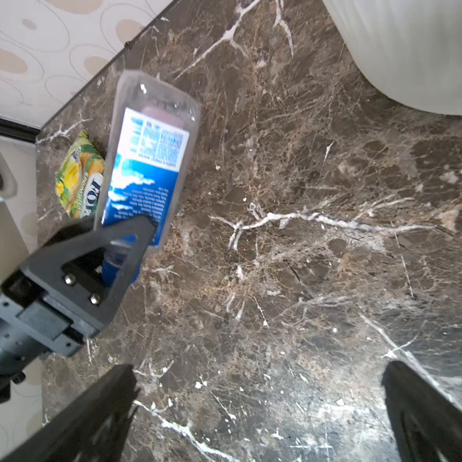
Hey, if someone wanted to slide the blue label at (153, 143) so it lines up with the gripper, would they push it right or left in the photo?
right
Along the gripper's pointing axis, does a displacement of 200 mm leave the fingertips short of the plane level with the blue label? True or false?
false
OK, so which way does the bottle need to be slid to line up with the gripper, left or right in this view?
right
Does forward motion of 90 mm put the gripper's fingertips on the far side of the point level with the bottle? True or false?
false
